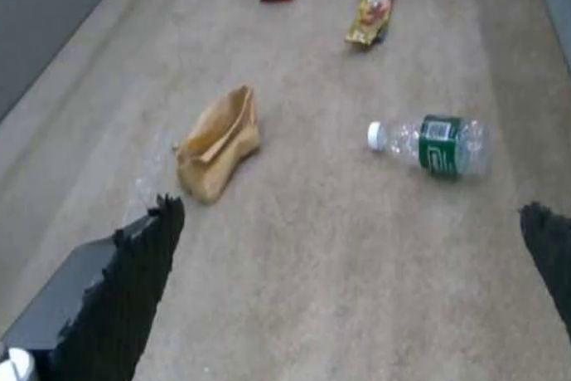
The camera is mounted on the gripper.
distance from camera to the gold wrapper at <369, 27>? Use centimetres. About 84.2 cm
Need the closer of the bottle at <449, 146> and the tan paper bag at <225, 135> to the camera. The bottle
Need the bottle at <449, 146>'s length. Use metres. About 0.181 m
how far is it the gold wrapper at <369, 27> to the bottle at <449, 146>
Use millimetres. About 378 mm
